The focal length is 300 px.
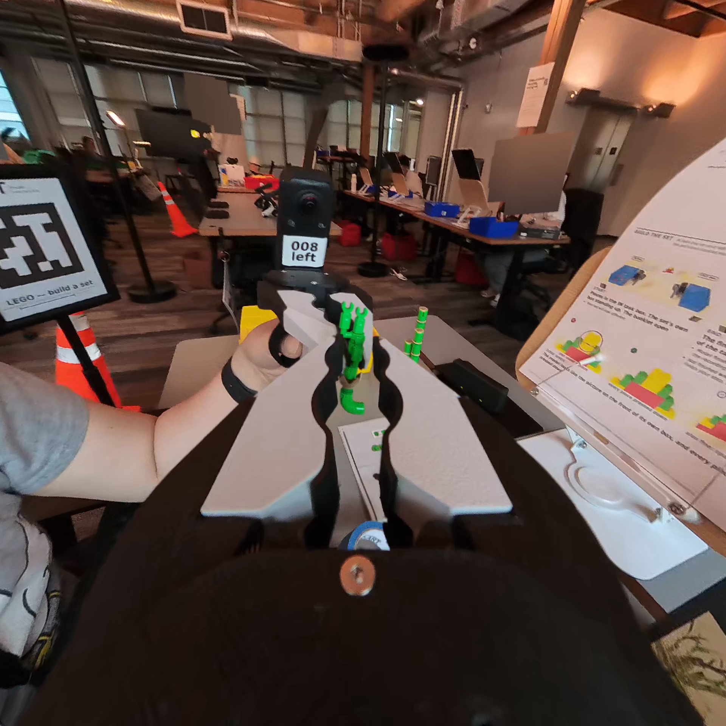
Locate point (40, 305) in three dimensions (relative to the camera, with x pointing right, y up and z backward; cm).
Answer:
(-73.5, 13.1, -69.4)

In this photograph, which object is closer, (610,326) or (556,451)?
(610,326)

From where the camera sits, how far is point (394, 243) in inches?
153.80

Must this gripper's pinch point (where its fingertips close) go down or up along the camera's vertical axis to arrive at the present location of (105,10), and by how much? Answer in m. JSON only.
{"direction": "up", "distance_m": 4.915}

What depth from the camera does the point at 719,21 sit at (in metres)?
4.635

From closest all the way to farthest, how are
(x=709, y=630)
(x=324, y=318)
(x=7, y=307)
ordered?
(x=324, y=318), (x=709, y=630), (x=7, y=307)

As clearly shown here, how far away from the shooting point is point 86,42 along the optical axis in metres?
4.837

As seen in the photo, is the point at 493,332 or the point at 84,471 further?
the point at 493,332

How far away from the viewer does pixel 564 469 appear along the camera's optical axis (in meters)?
0.504

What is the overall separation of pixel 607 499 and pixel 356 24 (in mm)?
7314

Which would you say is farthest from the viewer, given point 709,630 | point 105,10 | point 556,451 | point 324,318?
point 105,10

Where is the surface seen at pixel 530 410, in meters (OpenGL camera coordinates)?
(0.346, -0.098, -0.629)

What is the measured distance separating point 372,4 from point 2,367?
7.391 metres

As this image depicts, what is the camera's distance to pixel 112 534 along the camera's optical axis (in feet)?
1.198

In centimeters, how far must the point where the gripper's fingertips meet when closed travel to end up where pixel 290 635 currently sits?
12.2

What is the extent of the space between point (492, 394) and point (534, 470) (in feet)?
1.881

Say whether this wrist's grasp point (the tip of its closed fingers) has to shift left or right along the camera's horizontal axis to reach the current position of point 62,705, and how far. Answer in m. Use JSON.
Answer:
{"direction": "left", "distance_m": 0.039}

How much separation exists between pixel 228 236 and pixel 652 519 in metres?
1.961

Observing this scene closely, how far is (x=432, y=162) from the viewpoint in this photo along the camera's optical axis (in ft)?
12.594

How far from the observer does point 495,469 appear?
72 millimetres

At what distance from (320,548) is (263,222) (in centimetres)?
185.2

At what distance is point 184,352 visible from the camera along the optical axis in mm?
739

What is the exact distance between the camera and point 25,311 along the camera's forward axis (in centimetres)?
67.6

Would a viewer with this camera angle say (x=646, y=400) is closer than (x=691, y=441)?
No

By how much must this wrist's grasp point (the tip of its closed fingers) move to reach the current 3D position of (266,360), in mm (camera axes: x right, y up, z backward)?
(-88, -11, -130)

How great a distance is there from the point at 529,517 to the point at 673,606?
19.73 inches

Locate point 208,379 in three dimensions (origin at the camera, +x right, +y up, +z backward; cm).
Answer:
(-33.5, -3.5, -65.9)
